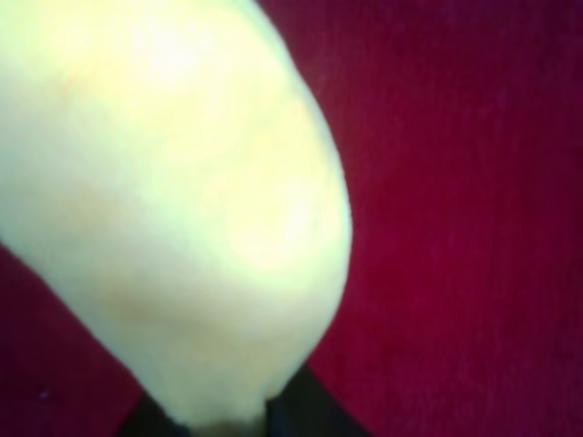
How far into the scene is the spot at pixel 19,279, counting from the camera?
A: 4.8 cm B: 22.5 cm C: 10.4 cm D: 48.7 cm
=> B: 22.5 cm
How far into the scene is the spot at pixel 475,340, counting from the camera?
A: 24.7 cm B: 49.8 cm
=> A: 24.7 cm
How far into the scene is the spot at pixel 465,15, counting from the camera?
A: 38.6 cm B: 21.3 cm
=> B: 21.3 cm
How far into the scene is the spot at pixel 329,70, counting from the camera?
A: 21.5 cm B: 40.9 cm
=> A: 21.5 cm
How far into the scene is the spot at pixel 427,146, counting from the camera?
A: 167.6 cm B: 22.5 cm C: 85.8 cm D: 44.0 cm
=> B: 22.5 cm
